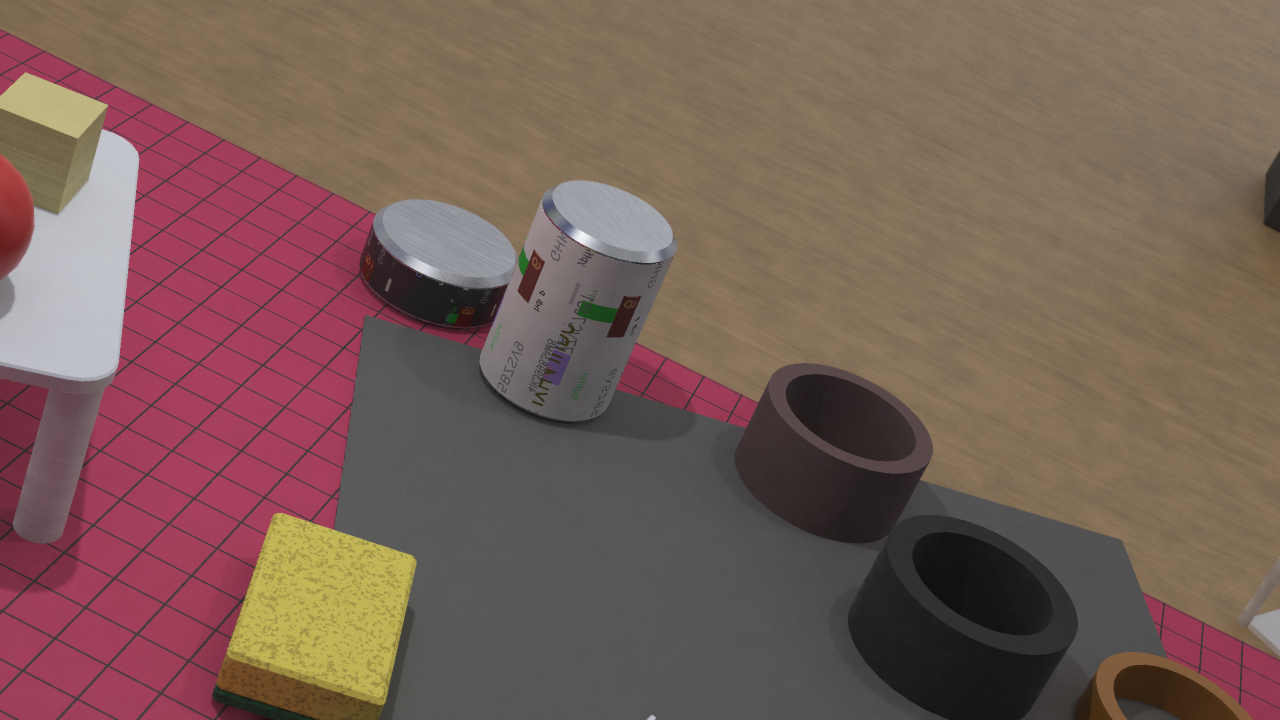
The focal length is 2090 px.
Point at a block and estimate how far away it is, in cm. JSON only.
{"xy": [50, 138], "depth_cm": 90.1}
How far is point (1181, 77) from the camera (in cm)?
425.9
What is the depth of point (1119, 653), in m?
1.07
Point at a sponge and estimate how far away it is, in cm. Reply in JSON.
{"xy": [317, 626], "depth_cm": 85.6}
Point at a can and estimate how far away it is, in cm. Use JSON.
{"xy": [577, 301], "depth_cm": 105.8}
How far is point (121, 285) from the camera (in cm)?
89.0
